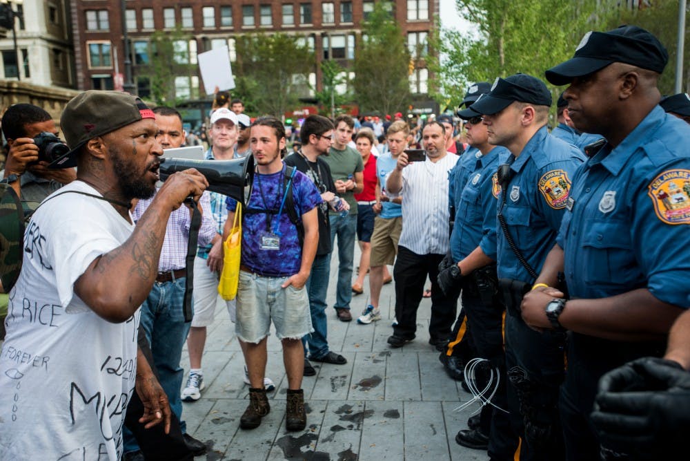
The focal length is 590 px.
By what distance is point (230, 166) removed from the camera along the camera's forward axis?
2.87 m

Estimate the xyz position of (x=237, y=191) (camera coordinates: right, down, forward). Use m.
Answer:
(-0.52, -0.19, 2.86)

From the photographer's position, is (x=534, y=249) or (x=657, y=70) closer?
(x=657, y=70)

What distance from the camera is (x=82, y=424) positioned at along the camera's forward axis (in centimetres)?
204

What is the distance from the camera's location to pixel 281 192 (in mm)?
4441

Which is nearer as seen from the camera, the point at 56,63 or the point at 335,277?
the point at 335,277

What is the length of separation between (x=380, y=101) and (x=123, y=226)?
4698 cm

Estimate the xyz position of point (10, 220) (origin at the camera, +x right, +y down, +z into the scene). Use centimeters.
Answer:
(-132, -4, 232)

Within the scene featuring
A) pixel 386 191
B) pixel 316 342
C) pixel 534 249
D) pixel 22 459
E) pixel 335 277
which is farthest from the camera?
pixel 335 277

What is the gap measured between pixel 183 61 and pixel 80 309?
178 ft

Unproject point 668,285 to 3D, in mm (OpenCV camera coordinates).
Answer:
(1027, 173, 1865)

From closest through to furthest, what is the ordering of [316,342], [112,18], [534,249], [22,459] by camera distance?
1. [22,459]
2. [534,249]
3. [316,342]
4. [112,18]

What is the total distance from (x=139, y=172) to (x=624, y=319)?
1873mm

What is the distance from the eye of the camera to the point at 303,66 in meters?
49.8

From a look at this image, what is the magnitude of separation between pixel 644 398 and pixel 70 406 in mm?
1775

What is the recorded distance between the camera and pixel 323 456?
3.91 m

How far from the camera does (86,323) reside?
2.00 m

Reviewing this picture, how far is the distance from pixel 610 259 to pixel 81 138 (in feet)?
6.63

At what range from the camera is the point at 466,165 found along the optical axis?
4906mm

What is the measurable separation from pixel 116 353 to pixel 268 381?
306 centimetres

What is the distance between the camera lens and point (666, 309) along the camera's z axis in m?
1.92

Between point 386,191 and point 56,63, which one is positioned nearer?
point 386,191

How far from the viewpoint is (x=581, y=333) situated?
2.28 m
